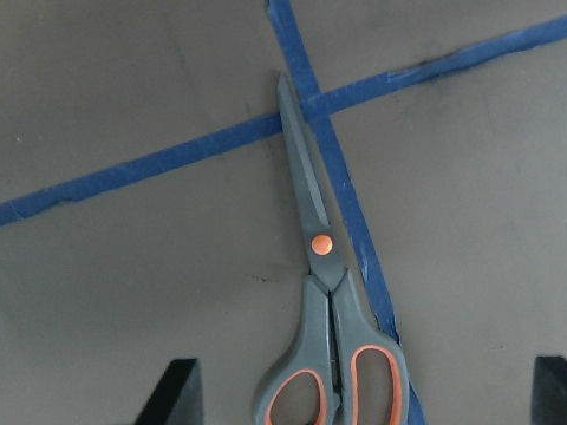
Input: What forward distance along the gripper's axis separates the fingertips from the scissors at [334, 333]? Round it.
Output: I'd say 12 centimetres.
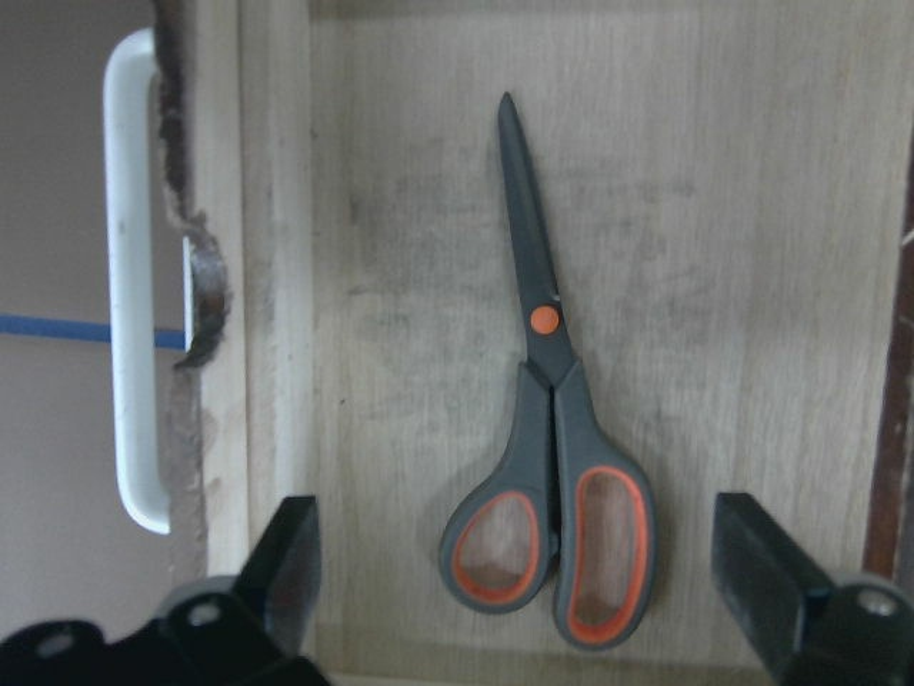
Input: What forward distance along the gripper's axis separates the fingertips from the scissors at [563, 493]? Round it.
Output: I'd say 7 centimetres.
